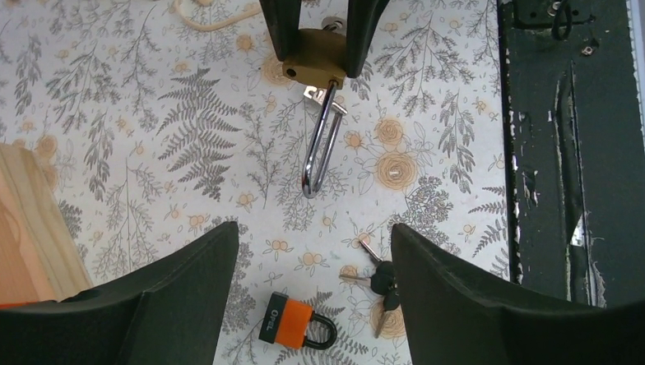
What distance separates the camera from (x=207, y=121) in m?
0.401

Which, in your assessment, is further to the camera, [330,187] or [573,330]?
[330,187]

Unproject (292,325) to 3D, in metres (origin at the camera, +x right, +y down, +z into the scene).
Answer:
(-0.029, 0.136, 0.336)

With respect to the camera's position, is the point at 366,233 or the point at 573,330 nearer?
the point at 573,330

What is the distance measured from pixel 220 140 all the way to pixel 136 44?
0.552 ft

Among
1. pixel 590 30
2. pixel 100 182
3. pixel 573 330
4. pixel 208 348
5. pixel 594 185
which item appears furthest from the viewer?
pixel 100 182

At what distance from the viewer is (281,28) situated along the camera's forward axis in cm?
15.3

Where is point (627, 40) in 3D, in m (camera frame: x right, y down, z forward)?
(0.306, -0.142, 0.355)

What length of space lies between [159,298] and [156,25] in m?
0.444

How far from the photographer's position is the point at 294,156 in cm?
38.2

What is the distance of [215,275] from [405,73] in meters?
0.326

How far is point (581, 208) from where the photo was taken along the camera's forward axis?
33.8 cm

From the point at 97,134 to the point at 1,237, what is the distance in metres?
0.162

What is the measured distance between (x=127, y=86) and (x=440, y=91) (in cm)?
36.1

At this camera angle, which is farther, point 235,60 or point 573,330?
point 235,60

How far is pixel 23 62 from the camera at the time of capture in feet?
1.455

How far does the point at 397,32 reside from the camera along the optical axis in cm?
38.9

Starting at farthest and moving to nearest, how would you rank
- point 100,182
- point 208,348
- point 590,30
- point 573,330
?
1. point 100,182
2. point 590,30
3. point 208,348
4. point 573,330

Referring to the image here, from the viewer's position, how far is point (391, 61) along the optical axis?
0.385m

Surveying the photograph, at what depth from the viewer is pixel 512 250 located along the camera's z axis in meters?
0.342

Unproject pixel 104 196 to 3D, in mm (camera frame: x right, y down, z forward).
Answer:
(-251, 16, 402)

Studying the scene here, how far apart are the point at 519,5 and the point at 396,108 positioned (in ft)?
0.551

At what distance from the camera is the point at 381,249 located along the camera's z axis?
357 millimetres
